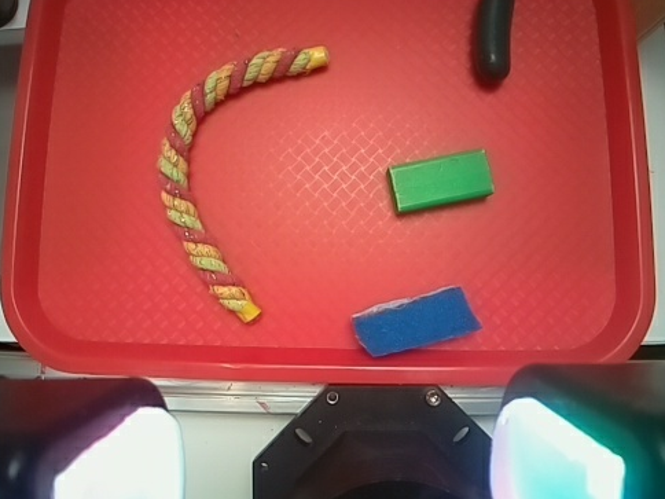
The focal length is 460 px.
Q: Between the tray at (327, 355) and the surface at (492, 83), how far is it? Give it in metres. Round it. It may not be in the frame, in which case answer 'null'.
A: 0.20 metres
